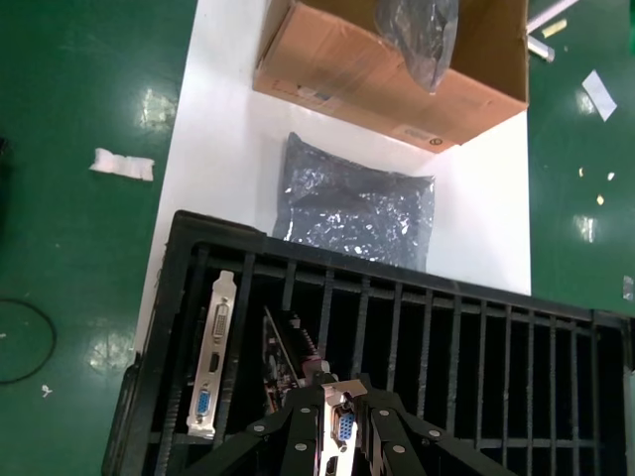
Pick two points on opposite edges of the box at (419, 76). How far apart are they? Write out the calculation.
Physical span ≈ 33.8 cm
Edge pixels: (255, 76), (527, 76)
Span in pixels = 527 - 255 = 272 px
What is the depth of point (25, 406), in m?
0.878
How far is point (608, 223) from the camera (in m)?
2.008
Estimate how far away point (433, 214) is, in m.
0.557
